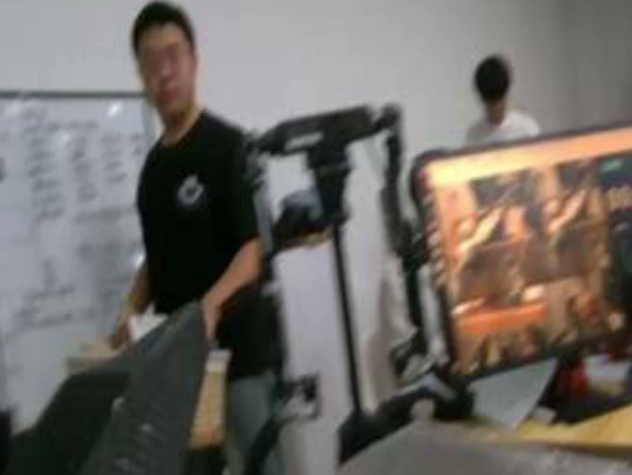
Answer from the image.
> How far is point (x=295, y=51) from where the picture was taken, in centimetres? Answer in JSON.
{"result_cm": 308.5}
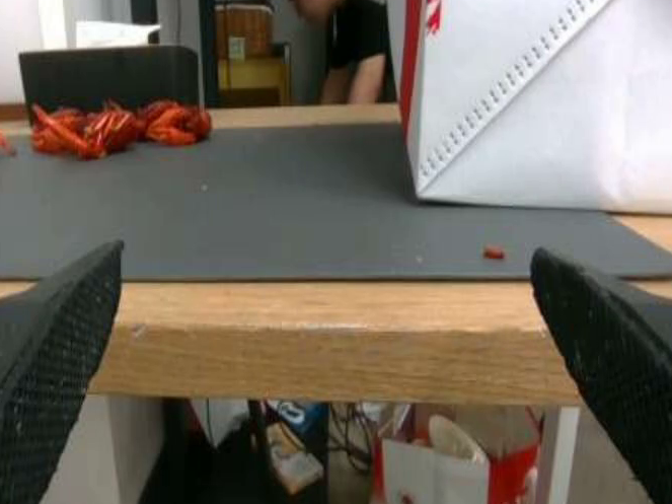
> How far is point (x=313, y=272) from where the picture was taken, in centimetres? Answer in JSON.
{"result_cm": 20.1}
